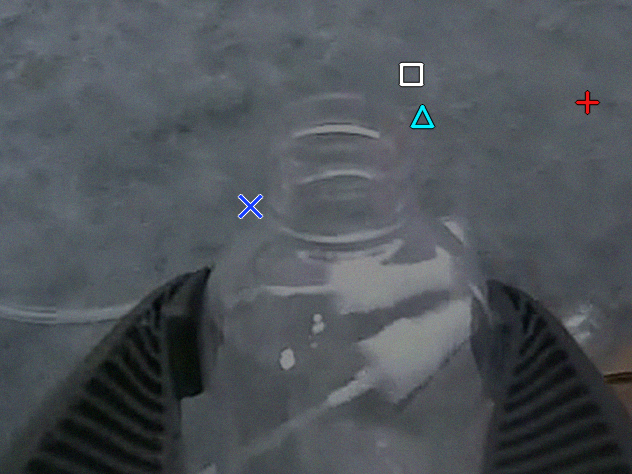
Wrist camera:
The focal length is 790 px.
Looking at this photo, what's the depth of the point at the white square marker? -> 26.1 centimeters
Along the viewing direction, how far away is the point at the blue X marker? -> 24.5 centimeters
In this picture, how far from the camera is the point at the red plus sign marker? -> 26.6 centimeters
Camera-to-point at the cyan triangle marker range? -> 25.8 centimeters
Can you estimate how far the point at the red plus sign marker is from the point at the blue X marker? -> 12.2 centimeters
